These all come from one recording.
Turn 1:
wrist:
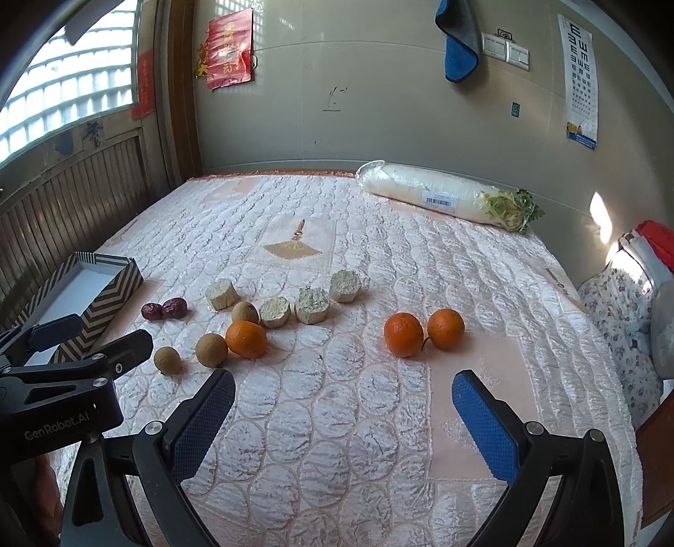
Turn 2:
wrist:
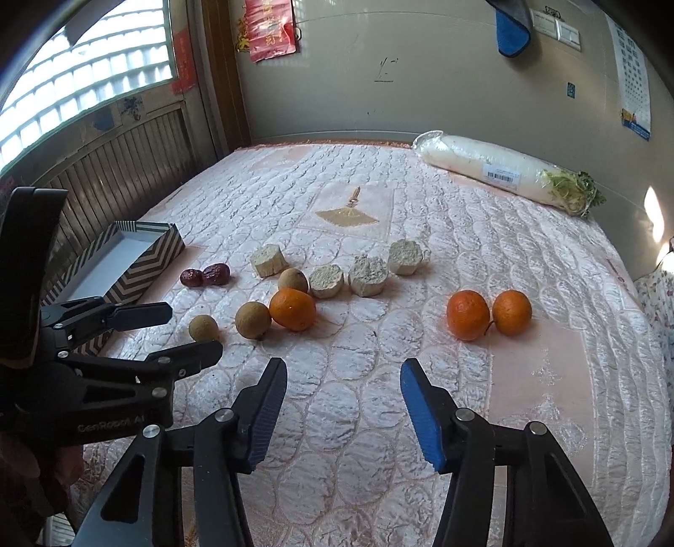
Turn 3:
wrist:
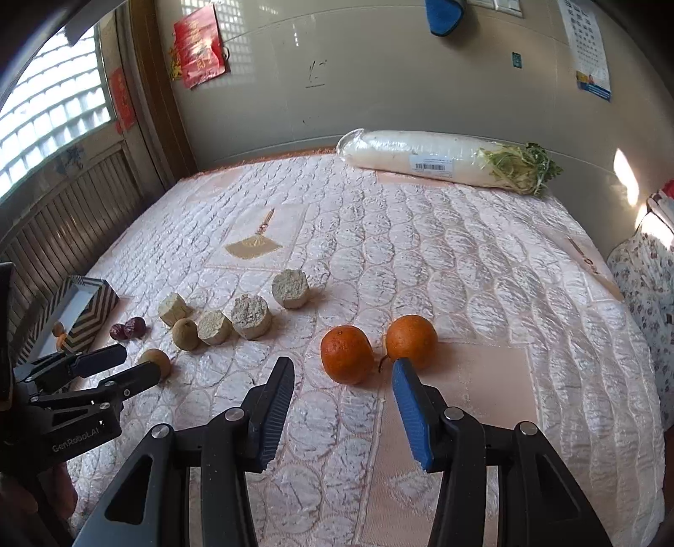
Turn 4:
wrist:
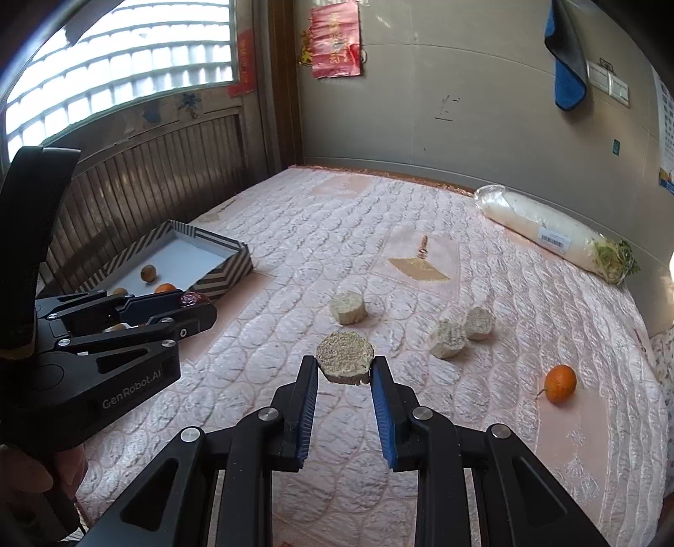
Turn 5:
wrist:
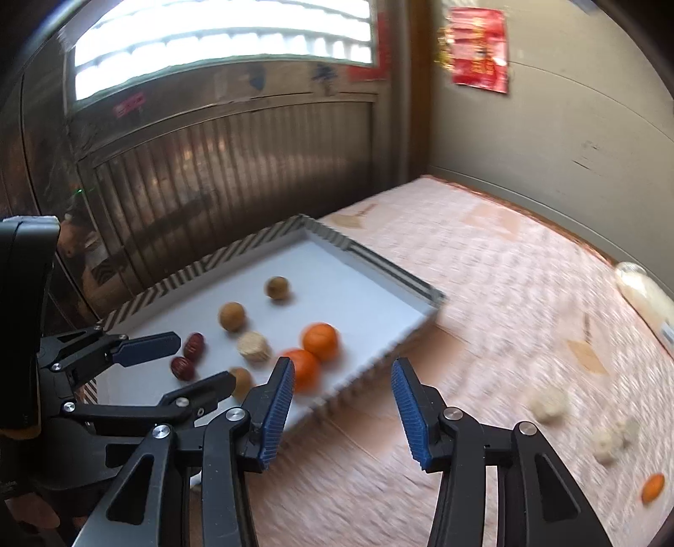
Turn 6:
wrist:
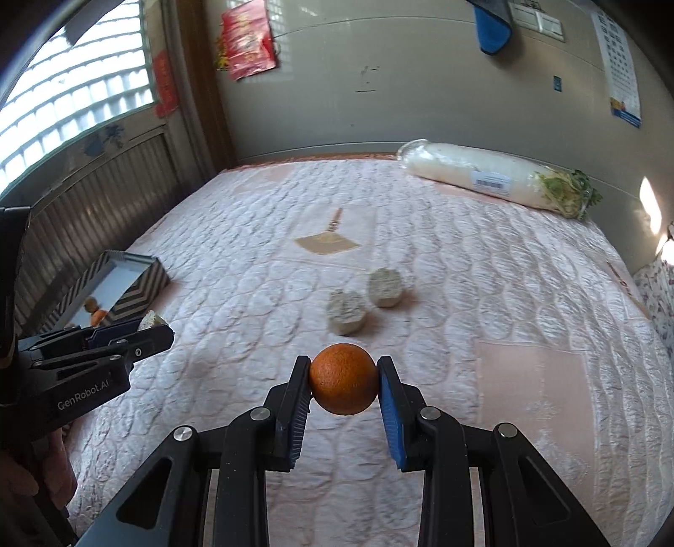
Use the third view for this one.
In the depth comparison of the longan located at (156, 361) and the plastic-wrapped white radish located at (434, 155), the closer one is the longan.
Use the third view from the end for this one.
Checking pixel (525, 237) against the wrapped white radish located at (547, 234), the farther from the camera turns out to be pixel (525, 237).
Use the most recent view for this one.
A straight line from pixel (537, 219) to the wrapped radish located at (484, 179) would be 96mm long.
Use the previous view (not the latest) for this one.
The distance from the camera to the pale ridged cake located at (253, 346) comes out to 206mm.
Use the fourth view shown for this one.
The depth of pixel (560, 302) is 242mm.
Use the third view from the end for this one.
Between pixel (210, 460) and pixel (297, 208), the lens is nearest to pixel (210, 460).
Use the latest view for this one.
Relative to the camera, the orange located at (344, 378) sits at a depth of 100mm.
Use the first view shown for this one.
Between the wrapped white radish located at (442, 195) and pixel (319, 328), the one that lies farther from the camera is the wrapped white radish located at (442, 195).
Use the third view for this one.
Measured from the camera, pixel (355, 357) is 136mm away.
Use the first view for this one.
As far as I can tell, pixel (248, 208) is 411mm from the camera.
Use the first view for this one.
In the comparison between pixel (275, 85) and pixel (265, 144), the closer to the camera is pixel (275, 85).
